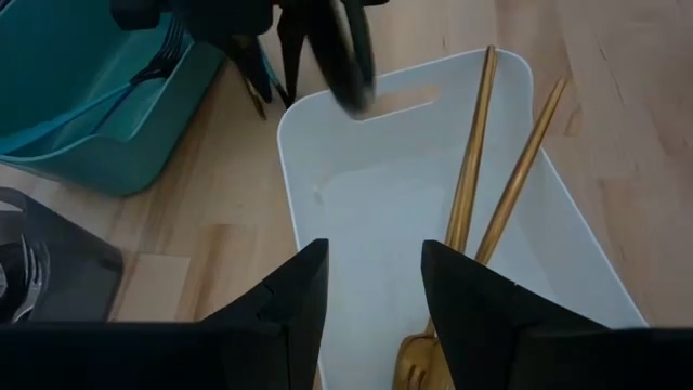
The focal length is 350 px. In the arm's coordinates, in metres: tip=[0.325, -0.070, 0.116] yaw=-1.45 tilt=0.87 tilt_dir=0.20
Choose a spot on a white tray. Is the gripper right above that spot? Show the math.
White tray: pixel (371, 169)
Going straight down, the gripper lands at: (386, 327)
Error right in the image ≈ -0.004 m
Error up in the image ≈ 0.108 m
Image right, in the arm's axes = (cos(yaw), sin(yaw)) = (cos(-1.45), sin(-1.45)) = (0.121, -0.993)
Image up, in the arm's axes = (-sin(yaw), cos(yaw)) = (0.993, 0.121)
Move = error right × image right + error up × image up = -0.004 × (0.121, -0.993) + 0.108 × (0.993, 0.121) = (0.107, 0.017) m
Target = tip + move = (0.325, -0.070) + (0.107, 0.017) = (0.432, -0.053) m
Length of the move = √(0.107² + 0.017²) = 0.108 m
Lined up (within 0.02 m)? 0.108 ≥ 0.02, so no
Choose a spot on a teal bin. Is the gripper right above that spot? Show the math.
Teal bin: pixel (70, 57)
Going straight down, the gripper lands at: (386, 327)
Error right in the image ≈ -0.281 m
Error up in the image ≈ 0.241 m
Image right, in the arm's axes = (cos(yaw), sin(yaw)) = (cos(-1.45), sin(-1.45)) = (0.121, -0.993)
Image up, in the arm's axes = (-sin(yaw), cos(yaw)) = (0.993, 0.121)
Move = error right × image right + error up × image up = -0.281 × (0.121, -0.993) + 0.241 × (0.993, 0.121) = (0.205, 0.308) m
Target = tip + move = (0.325, -0.070) + (0.205, 0.308) = (0.530, 0.238) m
Length of the move = √(0.205² + 0.308²) = 0.370 m
Lined up (within 0.02 m)? 0.370 ≥ 0.02, so no
